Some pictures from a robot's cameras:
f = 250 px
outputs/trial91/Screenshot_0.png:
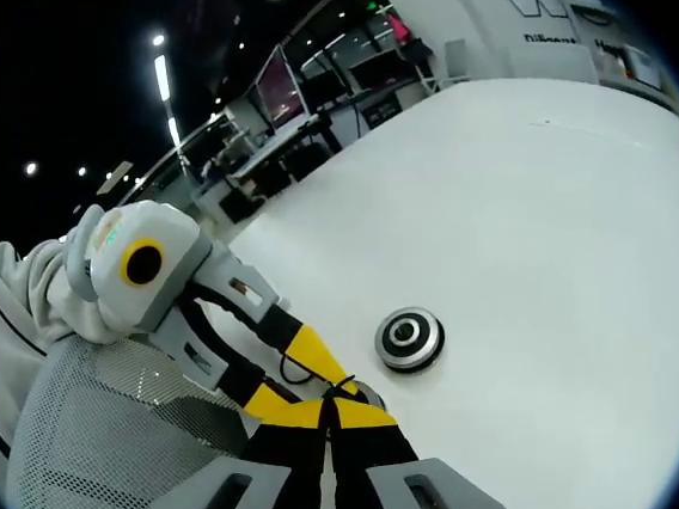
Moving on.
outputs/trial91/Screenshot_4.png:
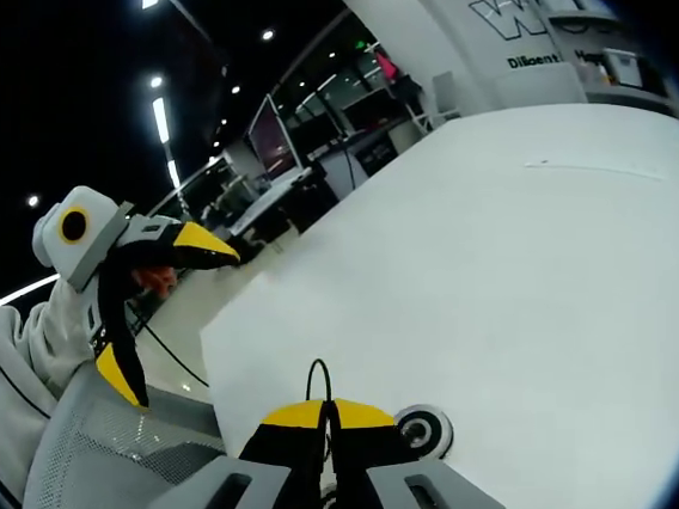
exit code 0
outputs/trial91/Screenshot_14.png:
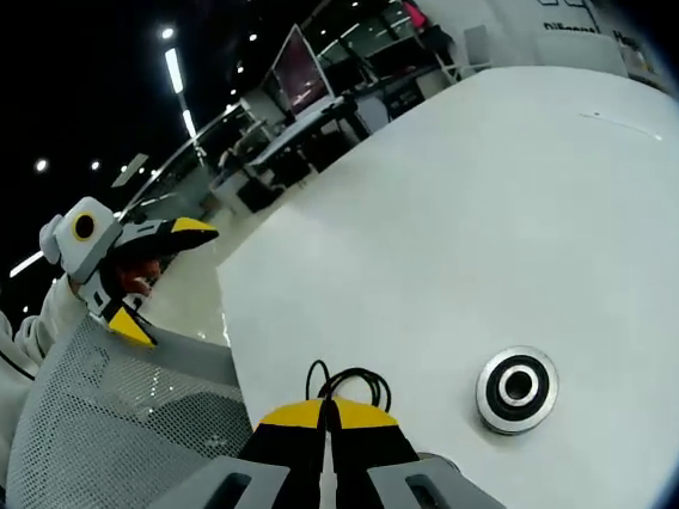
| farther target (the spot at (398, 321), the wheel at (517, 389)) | the spot at (398, 321) |
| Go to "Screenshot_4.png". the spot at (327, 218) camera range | 60.6 cm |
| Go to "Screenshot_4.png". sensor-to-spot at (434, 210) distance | 36.1 cm |
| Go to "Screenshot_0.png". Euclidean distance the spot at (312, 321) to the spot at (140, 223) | 16.4 cm |
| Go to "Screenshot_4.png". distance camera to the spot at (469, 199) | 33.5 cm |
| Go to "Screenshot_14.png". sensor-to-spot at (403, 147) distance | 39.8 cm |
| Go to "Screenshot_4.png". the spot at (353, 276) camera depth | 33.3 cm |
